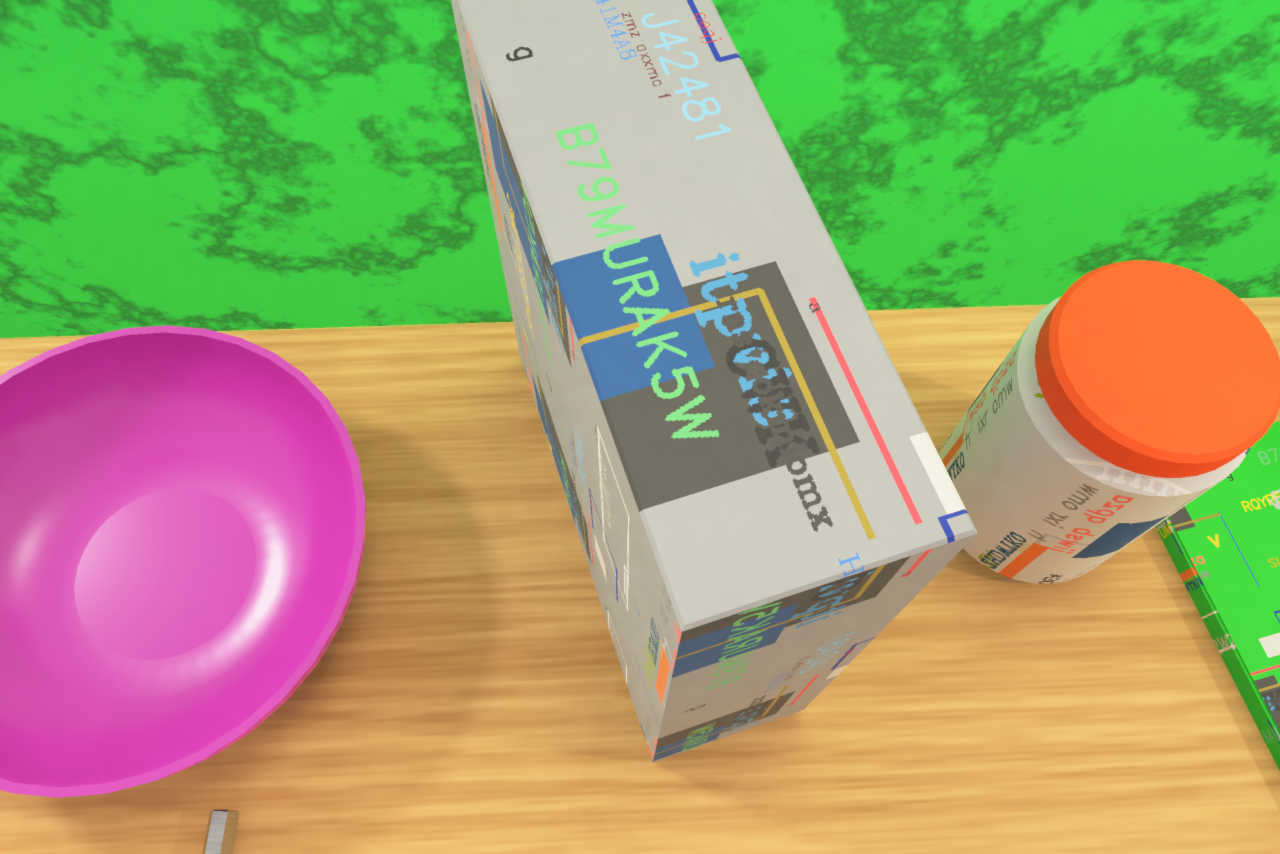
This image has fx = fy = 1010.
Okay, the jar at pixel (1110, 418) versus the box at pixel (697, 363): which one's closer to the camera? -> The box.
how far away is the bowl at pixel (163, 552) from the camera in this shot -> About 15.0 inches.
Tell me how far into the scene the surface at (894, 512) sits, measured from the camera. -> About 7.3 inches.
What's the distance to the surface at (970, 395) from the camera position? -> About 16.5 inches.
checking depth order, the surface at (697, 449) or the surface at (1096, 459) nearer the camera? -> The surface at (697, 449).
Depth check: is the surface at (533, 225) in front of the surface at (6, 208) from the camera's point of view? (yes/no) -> Yes.
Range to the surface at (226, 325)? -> About 32.5 inches.
